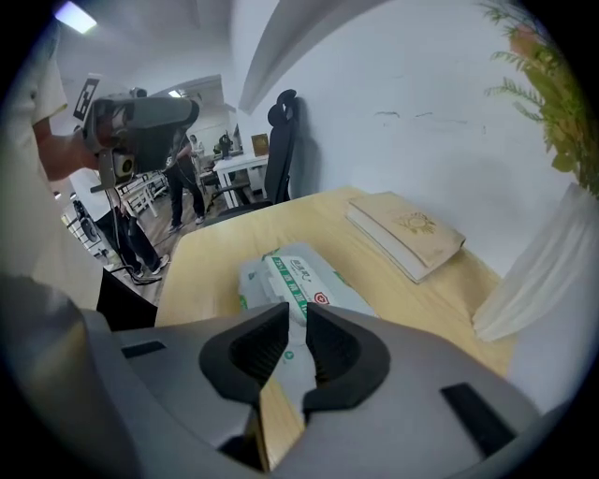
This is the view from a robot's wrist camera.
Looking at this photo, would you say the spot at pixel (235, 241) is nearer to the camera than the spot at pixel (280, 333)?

no

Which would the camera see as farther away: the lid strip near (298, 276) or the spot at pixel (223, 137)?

spot at pixel (223, 137)

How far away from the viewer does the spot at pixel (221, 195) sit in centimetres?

267.2

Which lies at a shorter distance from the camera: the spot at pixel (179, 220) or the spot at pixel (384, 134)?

spot at pixel (384, 134)

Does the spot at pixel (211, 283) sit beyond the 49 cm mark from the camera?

no

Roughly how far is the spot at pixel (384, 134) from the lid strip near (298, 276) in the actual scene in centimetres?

43.0

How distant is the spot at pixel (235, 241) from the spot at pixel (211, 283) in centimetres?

11.2

